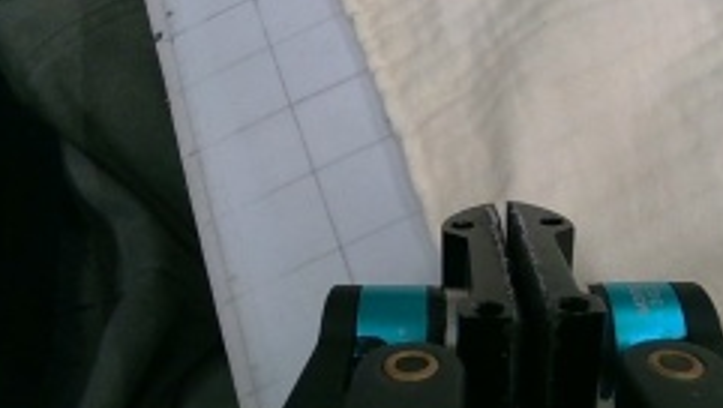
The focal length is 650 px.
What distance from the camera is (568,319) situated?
0.239 ft

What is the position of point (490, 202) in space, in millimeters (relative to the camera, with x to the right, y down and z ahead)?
(24, 0, 121)

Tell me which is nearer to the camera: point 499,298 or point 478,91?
point 499,298

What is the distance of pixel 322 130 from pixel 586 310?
82mm

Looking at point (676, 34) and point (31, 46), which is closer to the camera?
point (676, 34)

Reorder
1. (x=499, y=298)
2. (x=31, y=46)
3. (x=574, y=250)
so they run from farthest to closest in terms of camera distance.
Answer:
(x=31, y=46)
(x=574, y=250)
(x=499, y=298)

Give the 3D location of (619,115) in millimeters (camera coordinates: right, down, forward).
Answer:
(49, -17, 121)

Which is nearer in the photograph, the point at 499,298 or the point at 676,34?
the point at 499,298

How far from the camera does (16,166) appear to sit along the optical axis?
0.25m

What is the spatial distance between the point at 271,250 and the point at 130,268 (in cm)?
14.4

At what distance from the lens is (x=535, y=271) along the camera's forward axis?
81 mm

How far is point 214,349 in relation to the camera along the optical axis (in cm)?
24.8

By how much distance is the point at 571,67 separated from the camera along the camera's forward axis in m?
0.13

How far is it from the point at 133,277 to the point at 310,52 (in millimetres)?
139

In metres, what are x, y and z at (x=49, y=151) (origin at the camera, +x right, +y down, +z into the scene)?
(-0.121, -0.020, 0.272)

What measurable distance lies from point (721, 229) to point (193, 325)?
7.78 inches

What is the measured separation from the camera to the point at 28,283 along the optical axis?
0.24 metres

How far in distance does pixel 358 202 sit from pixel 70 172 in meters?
0.18

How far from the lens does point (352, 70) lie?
14.8 centimetres

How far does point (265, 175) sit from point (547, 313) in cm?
8.1

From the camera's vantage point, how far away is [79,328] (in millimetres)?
245

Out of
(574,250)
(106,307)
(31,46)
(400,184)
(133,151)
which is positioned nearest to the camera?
(574,250)

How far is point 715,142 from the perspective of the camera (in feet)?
0.37
